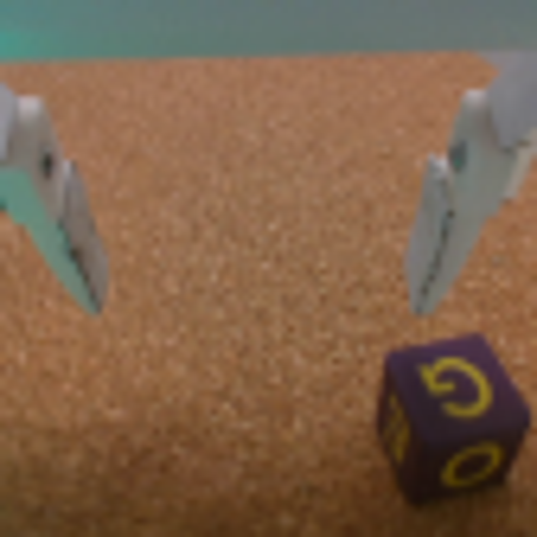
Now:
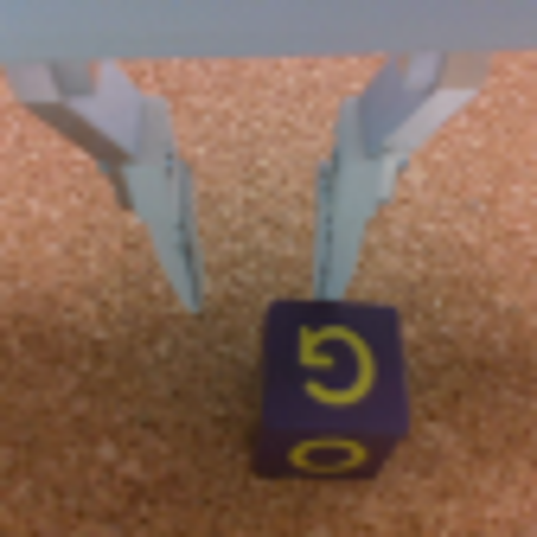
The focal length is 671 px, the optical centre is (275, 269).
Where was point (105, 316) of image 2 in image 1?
[242, 410]
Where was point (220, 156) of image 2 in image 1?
[285, 263]
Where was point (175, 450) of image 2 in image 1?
[342, 506]
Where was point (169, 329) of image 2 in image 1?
[298, 409]
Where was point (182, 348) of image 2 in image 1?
[315, 422]
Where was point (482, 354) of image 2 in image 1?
out of view
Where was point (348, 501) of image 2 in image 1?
[497, 514]
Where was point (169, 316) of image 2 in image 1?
[294, 399]
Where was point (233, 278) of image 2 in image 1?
[334, 357]
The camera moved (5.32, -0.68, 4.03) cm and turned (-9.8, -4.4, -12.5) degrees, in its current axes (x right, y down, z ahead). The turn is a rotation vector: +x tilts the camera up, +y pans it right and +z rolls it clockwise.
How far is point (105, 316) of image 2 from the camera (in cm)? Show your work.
Same point in image 1: (242, 410)
Lens distortion: small
Without the rotation = (242, 410) rotated by (9.8, 4.4, 12.5) degrees = (277, 289)
Parallax in x = 277 − 105 = 172 px
Pixels from centre = 277 − 275 = 2 px
Depth = (focal length × move right − pixels from centre × move ahead) ÷ parallax = (671 × 5.32 − 2 × 4.03) ÷ 172 = (3569.72 − 8.06) ÷ 172 = 3561.66 ÷ 172 = 20.7 cm
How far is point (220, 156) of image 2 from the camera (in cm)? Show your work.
Same point in image 1: (285, 263)
Lens distortion: small
Without the rotation = (285, 263) rotated by (9.8, 4.4, 12.5) degrees = (351, 156)
Parallax in x = 351 − 220 = 131 px
Pixels from centre = 351 − 275 = 76 px
Depth = (focal length × move right − pixels from centre × move ahead) ÷ parallax = (671 × 5.32 − 76 × 4.03) ÷ 131 = (3569.72 − 306.28) ÷ 131 = 3263.44 ÷ 131 = 24.9 cm
